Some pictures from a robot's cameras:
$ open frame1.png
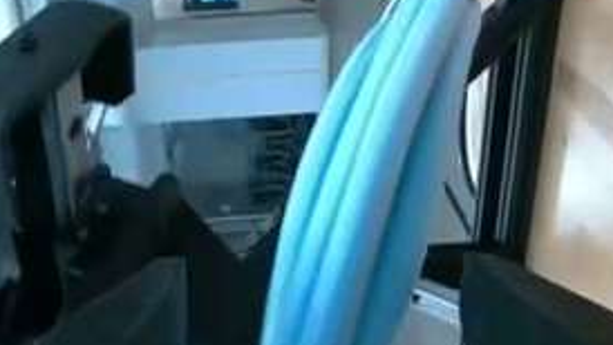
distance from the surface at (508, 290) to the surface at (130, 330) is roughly 1.8 inches
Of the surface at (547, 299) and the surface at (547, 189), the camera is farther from the surface at (547, 189).
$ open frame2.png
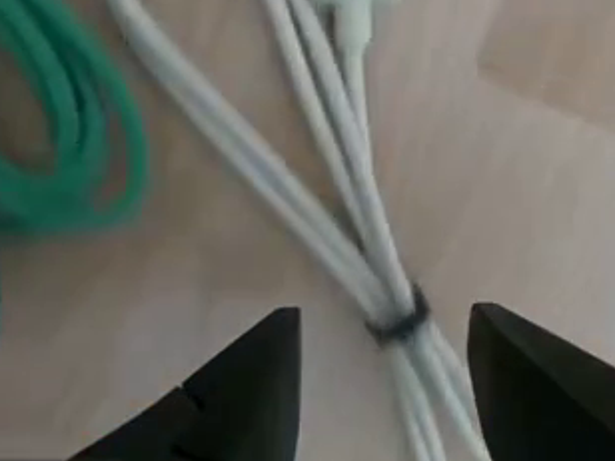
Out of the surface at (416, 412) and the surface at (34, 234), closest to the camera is the surface at (34, 234).
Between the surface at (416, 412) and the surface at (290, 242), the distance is 1.9 inches.
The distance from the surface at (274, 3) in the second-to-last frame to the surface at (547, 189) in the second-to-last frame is 182.8 inches.
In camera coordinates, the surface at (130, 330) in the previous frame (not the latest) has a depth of 3.0 inches.
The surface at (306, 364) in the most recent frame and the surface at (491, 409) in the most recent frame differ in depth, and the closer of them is the surface at (491, 409) in the most recent frame.
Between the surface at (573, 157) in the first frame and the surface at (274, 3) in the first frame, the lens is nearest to the surface at (573, 157) in the first frame.
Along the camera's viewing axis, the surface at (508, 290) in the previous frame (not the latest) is 3.6 inches out.
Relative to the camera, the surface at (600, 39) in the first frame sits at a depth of 18.6 inches.
